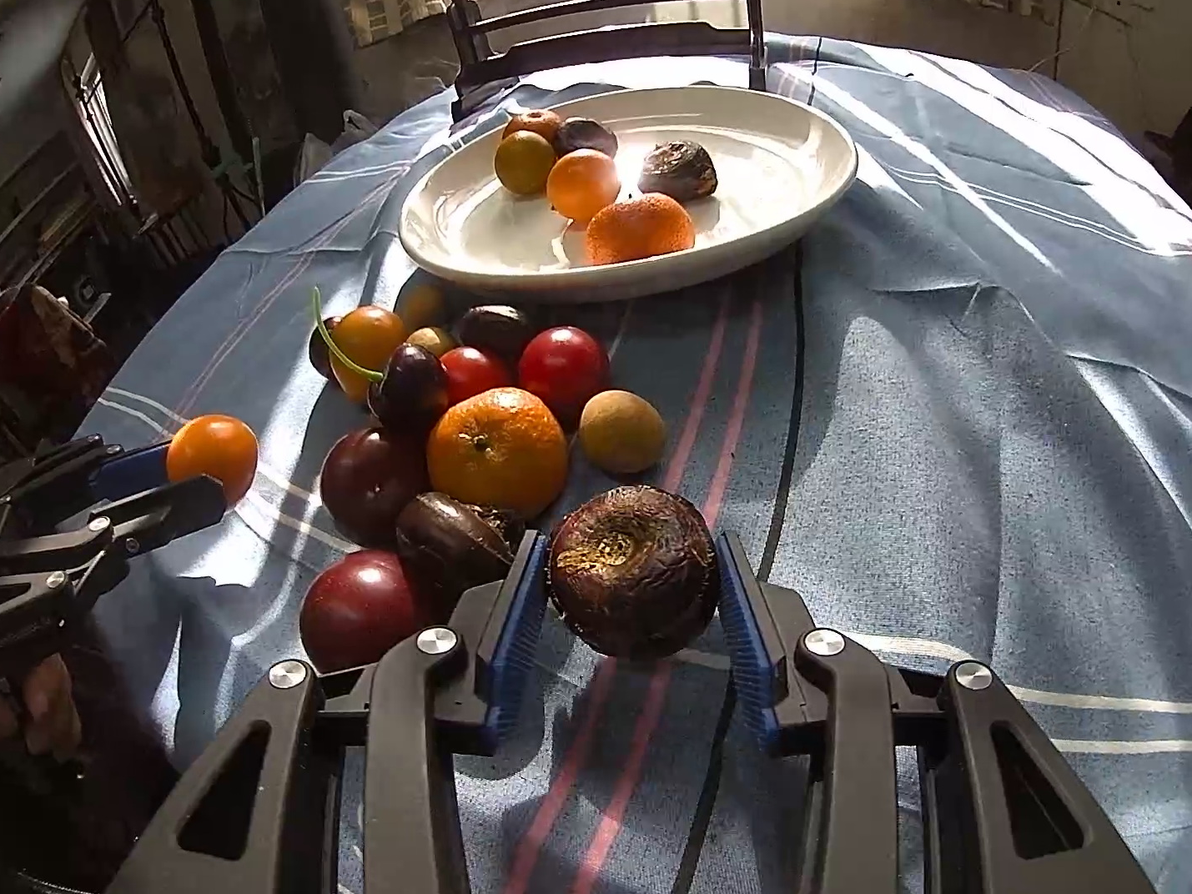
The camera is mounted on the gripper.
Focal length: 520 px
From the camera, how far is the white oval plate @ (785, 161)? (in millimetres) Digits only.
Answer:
274
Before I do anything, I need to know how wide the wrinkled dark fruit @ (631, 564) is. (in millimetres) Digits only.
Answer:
38
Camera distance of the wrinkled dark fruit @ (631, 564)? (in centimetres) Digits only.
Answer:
10.7
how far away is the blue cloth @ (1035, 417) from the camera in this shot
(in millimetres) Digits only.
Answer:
143
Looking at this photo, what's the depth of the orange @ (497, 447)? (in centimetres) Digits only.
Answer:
14.0
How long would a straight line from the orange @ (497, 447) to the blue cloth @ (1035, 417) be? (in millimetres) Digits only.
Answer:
182
